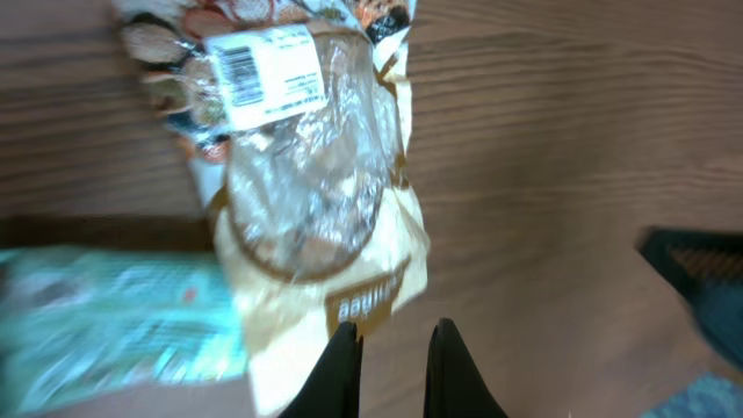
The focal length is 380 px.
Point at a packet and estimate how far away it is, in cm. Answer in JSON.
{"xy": [285, 115], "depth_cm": 17.9}
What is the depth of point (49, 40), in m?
0.16
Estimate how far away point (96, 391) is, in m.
0.18
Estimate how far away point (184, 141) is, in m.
0.16
